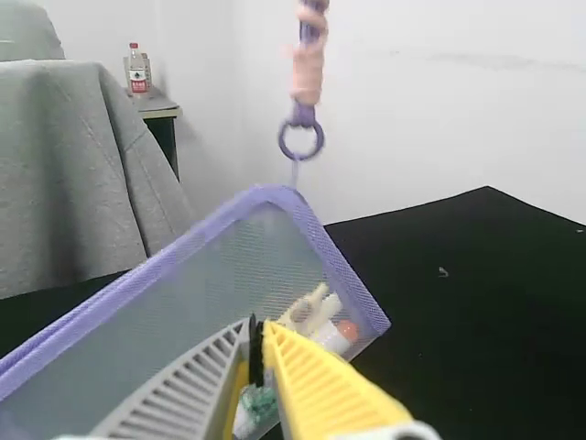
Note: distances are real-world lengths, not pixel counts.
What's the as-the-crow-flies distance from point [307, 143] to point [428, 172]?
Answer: Just about 598mm.
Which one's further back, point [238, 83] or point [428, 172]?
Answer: Looks like point [238, 83].
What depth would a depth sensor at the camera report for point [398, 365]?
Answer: I'd say 372mm.
